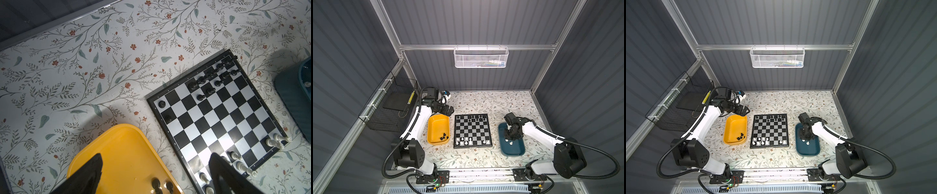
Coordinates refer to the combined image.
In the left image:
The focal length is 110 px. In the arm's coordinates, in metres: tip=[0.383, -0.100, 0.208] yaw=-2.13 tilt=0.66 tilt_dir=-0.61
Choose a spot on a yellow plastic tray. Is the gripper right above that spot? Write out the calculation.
Yellow plastic tray: at (126, 150)
Going straight down, the gripper lands at: (151, 132)
Gap right in the image ≈ -0.062 m
Gap up in the image ≈ -0.040 m
Image right, in the arm's axes = (cos(yaw), sin(yaw)) = (cos(-2.13), sin(-2.13)) = (-0.531, -0.848)
Image up, in the arm's axes = (-sin(yaw), cos(yaw)) = (0.848, -0.531)
Move = gap right * image right + gap up * image up = -0.062 * (-0.531, -0.848) + (-0.040) * (0.848, -0.531) = (-0.001, 0.074) m
New position = tip + move = (0.383, -0.100) + (-0.001, 0.074) = (0.382, -0.026) m
Distance to move = sqrt((-0.001)^2 + 0.074^2) = 0.074 m
Lined up (within 0.02 m)? 0.074 >= 0.02, so no
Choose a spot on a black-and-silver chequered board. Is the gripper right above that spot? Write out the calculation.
Black-and-silver chequered board: at (218, 117)
Going straight down, the gripper lands at: (151, 132)
Gap right in the image ≈ 0.176 m
Gap up in the image ≈ 0.036 m
Image right, in the arm's axes = (cos(yaw), sin(yaw)) = (cos(-2.13), sin(-2.13)) = (-0.531, -0.848)
Image up, in the arm's axes = (-sin(yaw), cos(yaw)) = (0.848, -0.531)
Move = gap right * image right + gap up * image up = 0.176 * (-0.531, -0.848) + 0.036 * (0.848, -0.531) = (-0.063, -0.168) m
New position = tip + move = (0.383, -0.100) + (-0.063, -0.168) = (0.320, -0.268) m
Distance to move = sqrt((-0.063)^2 + (-0.168)^2) = 0.179 m
Lined up (within 0.02 m)? 0.179 >= 0.02, so no
